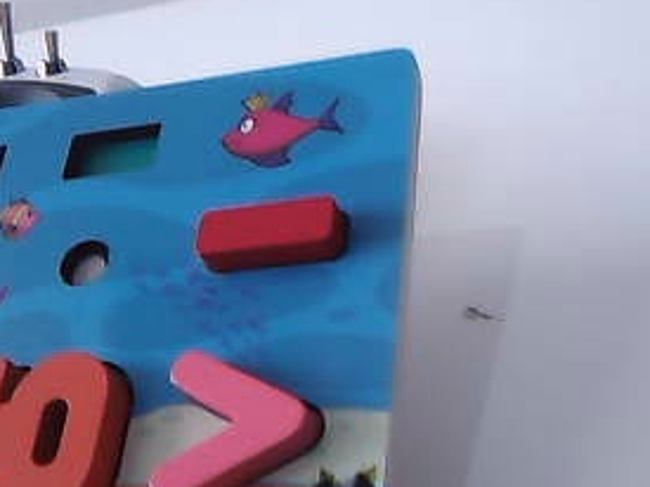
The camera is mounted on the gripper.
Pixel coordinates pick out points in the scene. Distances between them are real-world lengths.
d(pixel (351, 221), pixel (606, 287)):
3.4 inches
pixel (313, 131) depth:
10.2 inches
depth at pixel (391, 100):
10.1 inches
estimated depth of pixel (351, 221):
9.4 inches
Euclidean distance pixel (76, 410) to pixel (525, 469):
4.0 inches
